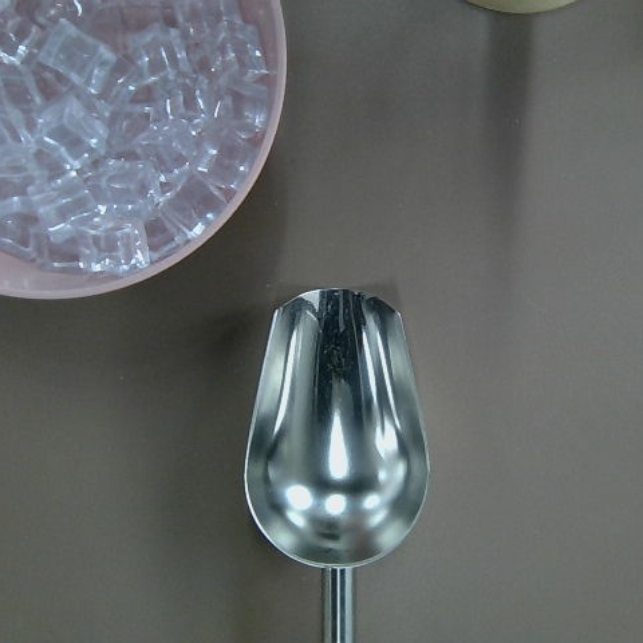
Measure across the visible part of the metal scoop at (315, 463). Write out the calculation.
True span: about 9.8 cm
Edges: (245, 453), (427, 479)
Span in pixels = sqrt((427 - 245)^2 + (479 - 453)^2) = 184 px
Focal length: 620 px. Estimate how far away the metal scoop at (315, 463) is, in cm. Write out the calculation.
Distance from the camera = focal length * true span / span in pixels = 620 * 9.8 / 184 = 33.0 cm
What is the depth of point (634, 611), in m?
0.385
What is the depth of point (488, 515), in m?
0.376
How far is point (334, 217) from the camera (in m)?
0.357
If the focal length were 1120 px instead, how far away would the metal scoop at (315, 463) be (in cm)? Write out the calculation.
Distance from the camera = focal length * true span / span in pixels = 1120 * 9.8 / 184 = 59.7 cm
